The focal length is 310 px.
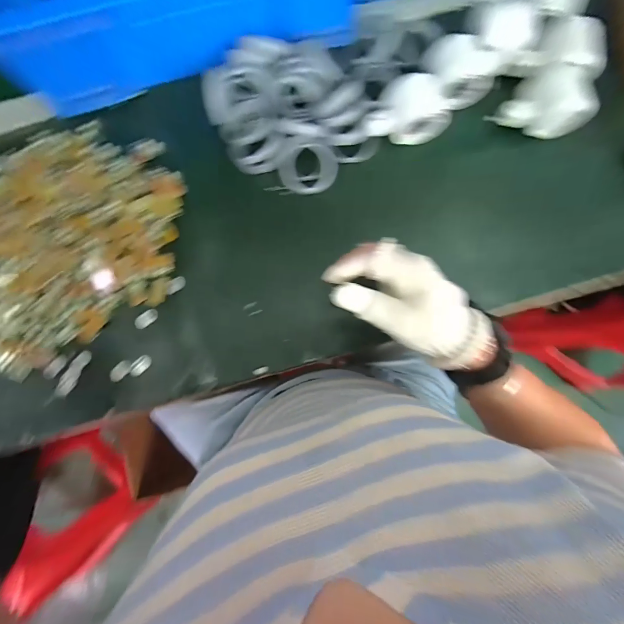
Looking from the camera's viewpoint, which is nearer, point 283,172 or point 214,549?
point 214,549

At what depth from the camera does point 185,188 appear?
1.304 ft

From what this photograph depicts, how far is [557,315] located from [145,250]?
1.06 metres

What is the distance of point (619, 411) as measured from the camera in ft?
3.47

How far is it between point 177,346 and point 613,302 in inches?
38.01

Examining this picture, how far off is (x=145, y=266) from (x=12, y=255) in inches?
5.73

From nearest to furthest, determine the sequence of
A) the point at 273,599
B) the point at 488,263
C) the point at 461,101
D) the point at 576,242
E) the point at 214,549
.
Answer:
the point at 273,599 → the point at 214,549 → the point at 576,242 → the point at 461,101 → the point at 488,263

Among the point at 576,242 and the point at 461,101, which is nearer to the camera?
the point at 576,242

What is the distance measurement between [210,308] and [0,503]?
0.63 metres

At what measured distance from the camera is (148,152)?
1.339 feet

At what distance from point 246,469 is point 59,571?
855mm

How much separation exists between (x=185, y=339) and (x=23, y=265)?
0.680 ft

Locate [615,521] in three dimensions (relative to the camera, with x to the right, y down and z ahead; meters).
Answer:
(0.171, 0.118, 0.175)

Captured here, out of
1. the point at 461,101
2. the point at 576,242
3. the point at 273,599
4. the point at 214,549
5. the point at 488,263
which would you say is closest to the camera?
the point at 273,599

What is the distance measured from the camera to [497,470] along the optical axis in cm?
20.6

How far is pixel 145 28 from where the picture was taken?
32.6 cm

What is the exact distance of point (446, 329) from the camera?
0.871 ft

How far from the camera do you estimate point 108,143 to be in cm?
42.1

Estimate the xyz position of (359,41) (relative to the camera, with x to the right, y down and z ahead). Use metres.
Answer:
(0.061, -0.348, 0.401)

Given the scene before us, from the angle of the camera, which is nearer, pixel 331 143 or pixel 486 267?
pixel 331 143

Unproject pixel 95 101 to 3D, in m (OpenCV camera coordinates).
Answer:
(-0.280, -0.272, 0.403)

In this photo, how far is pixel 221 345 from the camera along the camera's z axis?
407mm

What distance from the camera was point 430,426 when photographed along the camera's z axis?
23.3 centimetres
